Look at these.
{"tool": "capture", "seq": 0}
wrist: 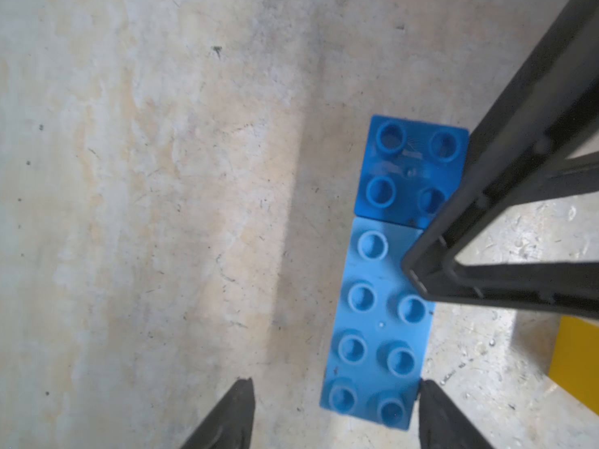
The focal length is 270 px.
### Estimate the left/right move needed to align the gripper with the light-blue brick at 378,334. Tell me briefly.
1.7 cm right, approximately.

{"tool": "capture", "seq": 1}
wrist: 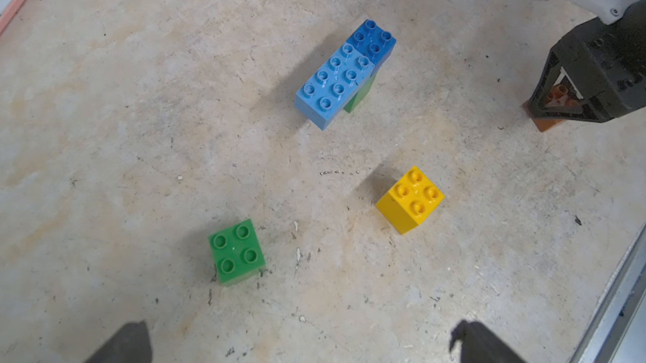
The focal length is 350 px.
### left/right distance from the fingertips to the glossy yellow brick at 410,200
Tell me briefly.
Roughly 8.7 cm right.

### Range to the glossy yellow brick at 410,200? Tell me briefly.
About 26.3 cm from the camera.

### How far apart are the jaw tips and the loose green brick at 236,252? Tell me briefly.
roughly 15.0 cm

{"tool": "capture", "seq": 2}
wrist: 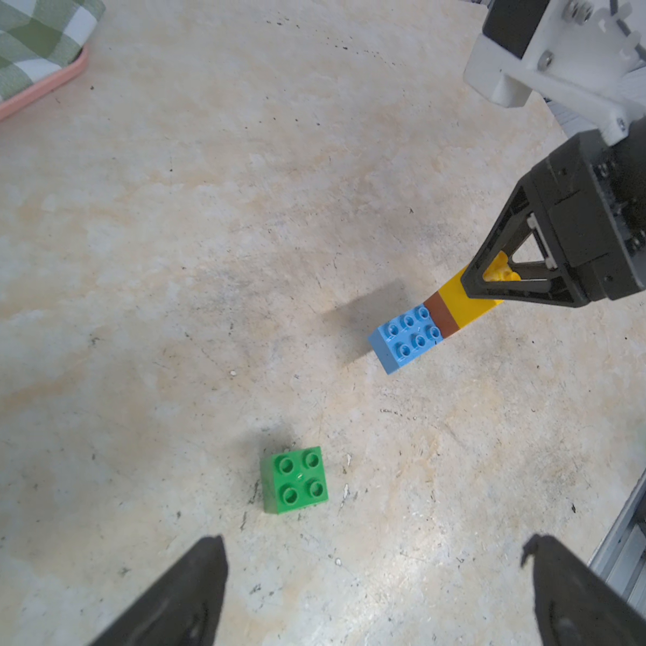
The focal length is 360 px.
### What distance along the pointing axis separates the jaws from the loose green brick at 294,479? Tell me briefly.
About 9.5 cm, forward only.

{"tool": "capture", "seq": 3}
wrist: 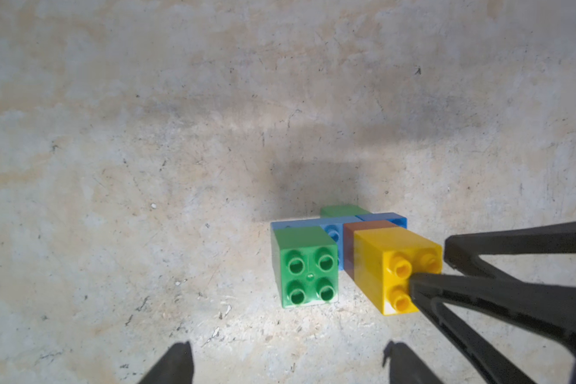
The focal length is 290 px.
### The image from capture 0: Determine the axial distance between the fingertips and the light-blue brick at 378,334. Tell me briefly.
Around 0.5 cm to go.

